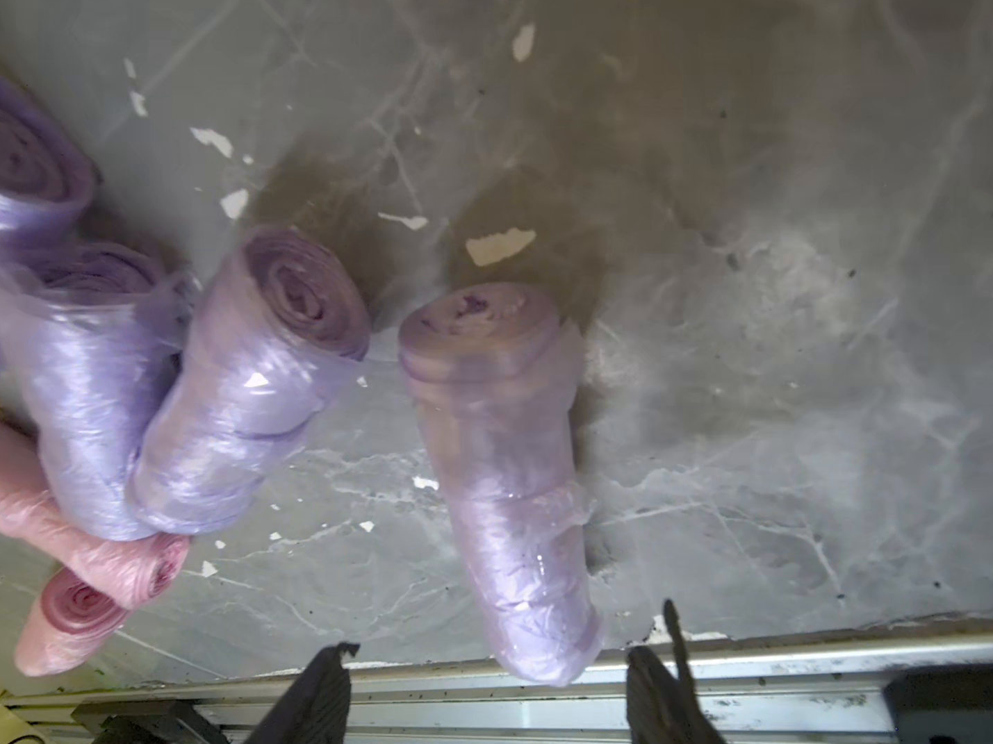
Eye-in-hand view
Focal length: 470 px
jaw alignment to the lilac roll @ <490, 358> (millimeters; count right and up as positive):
[2, 56]
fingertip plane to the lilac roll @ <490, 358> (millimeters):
20
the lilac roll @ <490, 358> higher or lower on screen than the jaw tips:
higher
